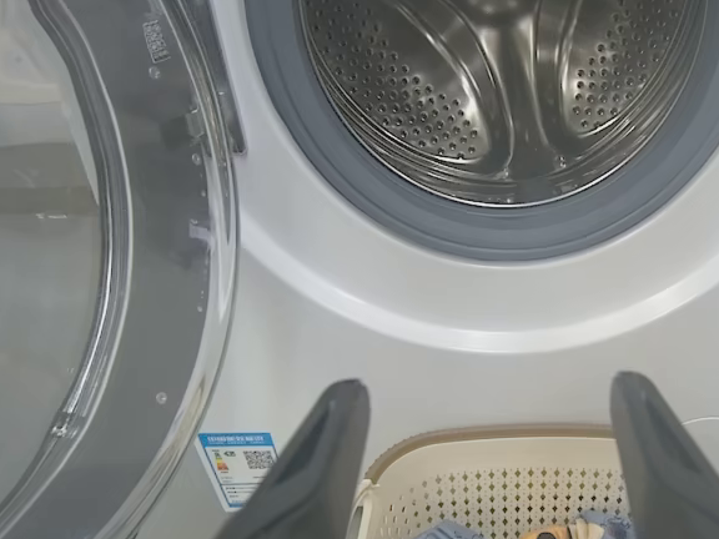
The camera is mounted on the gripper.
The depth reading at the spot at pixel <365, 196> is four hundred fifty-one millimetres.
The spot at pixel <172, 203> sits three hundred forty-seven millimetres from the camera.
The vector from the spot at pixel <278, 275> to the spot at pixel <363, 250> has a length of sixty-three millimetres.
